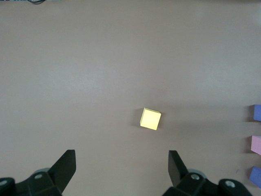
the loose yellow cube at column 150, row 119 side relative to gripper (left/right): Right
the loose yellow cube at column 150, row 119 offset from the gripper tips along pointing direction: 40 cm
